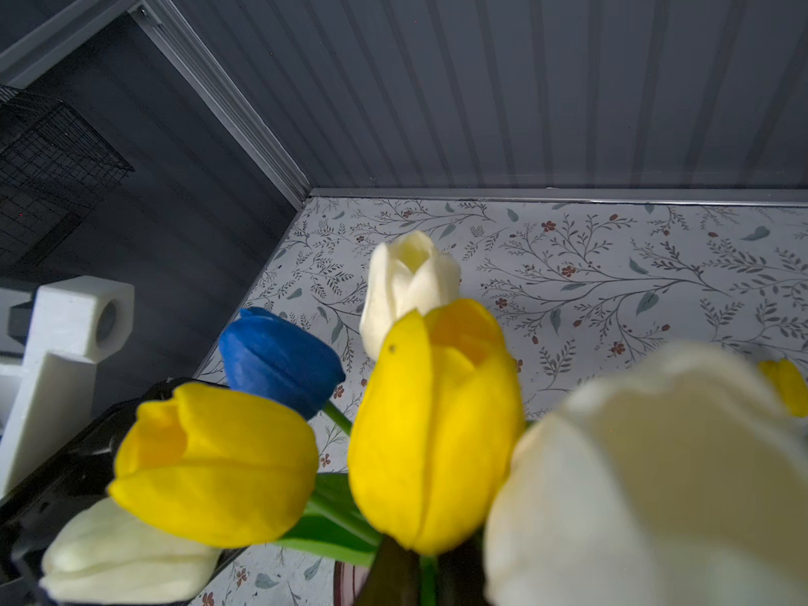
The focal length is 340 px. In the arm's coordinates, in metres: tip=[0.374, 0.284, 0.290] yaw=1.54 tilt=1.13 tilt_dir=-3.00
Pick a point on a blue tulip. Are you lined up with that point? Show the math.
Blue tulip: pixel (284, 367)
Going straight down, the gripper lands at: (434, 491)
Gap right in the picture ≈ -0.048 m
Gap up in the picture ≈ 0.035 m
Picture right, in the arm's axes = (cos(yaw), sin(yaw)) = (cos(1.54), sin(1.54)) = (0.031, 1.000)
Picture up, in the arm's axes = (-sin(yaw), cos(yaw)) = (-1.000, 0.031)
Move = gap right × picture right + gap up × picture up = -0.048 × (0.031, 1.000) + 0.035 × (-1.000, 0.031) = (-0.036, -0.047) m
Target = tip + move = (0.374, 0.284) + (-0.036, -0.047) = (0.338, 0.237) m
Length of the move = √((-0.036)² + (-0.047)²) = 0.059 m
Lined up (within 0.02 m)? 0.059 ≥ 0.02, so no
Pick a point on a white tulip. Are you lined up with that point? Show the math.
White tulip: pixel (112, 560)
Going straight down, the gripper lands at: (434, 491)
Gap right in the picture ≈ -0.090 m
Gap up in the picture ≈ -0.016 m
Picture right, in the arm's axes = (cos(yaw), sin(yaw)) = (cos(1.54), sin(1.54)) = (0.031, 1.000)
Picture up, in the arm's axes = (-sin(yaw), cos(yaw)) = (-1.000, 0.031)
Move = gap right × picture right + gap up × picture up = -0.090 × (0.031, 1.000) + (-0.016) × (-1.000, 0.031) = (0.013, -0.090) m
Target = tip + move = (0.374, 0.284) + (0.013, -0.090) = (0.387, 0.194) m
Length of the move = √(0.013² + (-0.090)²) = 0.091 m
Lined up (within 0.02 m)? 0.091 ≥ 0.02, so no
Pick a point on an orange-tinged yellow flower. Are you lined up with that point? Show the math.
Orange-tinged yellow flower: pixel (782, 373)
Going straight down, the gripper lands at: (434, 491)
Gap right in the picture ≈ 0.210 m
Gap up in the picture ≈ 0.101 m
Picture right, in the arm's axes = (cos(yaw), sin(yaw)) = (cos(1.54), sin(1.54)) = (0.031, 1.000)
Picture up, in the arm's axes = (-sin(yaw), cos(yaw)) = (-1.000, 0.031)
Move = gap right × picture right + gap up × picture up = 0.210 × (0.031, 1.000) + 0.101 × (-1.000, 0.031) = (-0.094, 0.213) m
Target = tip + move = (0.374, 0.284) + (-0.094, 0.213) = (0.280, 0.497) m
Length of the move = √((-0.094)² + 0.213²) = 0.233 m
Lined up (within 0.02 m)? 0.233 ≥ 0.02, so no
